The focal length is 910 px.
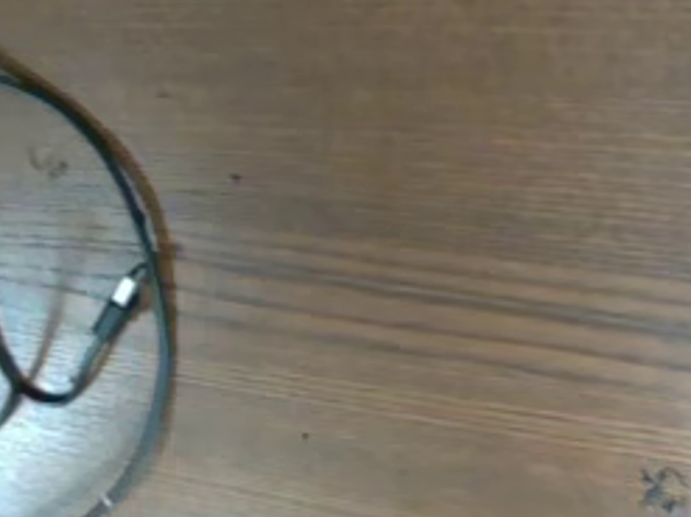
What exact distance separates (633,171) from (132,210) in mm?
162

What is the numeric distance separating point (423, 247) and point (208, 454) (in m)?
0.123

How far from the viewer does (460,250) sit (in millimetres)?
277

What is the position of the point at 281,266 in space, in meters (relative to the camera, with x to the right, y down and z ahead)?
(-0.021, 0.003, 0.300)

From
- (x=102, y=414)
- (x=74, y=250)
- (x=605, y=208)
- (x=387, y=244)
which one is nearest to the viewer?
(x=605, y=208)

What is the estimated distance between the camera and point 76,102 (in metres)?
0.302

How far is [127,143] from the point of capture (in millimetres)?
301

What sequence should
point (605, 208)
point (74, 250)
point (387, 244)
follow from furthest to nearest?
point (74, 250) → point (387, 244) → point (605, 208)

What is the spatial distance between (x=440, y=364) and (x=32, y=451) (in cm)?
18.3

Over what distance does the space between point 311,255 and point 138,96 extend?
77mm

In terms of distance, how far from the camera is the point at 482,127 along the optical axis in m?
0.261

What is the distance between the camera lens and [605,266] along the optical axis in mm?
265

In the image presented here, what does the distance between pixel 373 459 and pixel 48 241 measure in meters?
0.141

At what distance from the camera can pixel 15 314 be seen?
346mm

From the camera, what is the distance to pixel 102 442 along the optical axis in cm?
35.6

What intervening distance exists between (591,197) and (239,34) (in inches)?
4.51

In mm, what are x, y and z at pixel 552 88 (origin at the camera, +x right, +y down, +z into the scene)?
(57, -47, 251)

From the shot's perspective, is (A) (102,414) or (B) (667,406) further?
(A) (102,414)

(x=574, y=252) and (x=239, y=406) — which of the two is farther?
(x=239, y=406)

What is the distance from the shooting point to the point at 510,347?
0.284 meters

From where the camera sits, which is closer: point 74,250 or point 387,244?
point 387,244

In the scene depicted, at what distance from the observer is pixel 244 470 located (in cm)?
33.7

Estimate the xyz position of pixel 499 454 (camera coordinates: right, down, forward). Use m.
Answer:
(0.050, 0.064, 0.299)
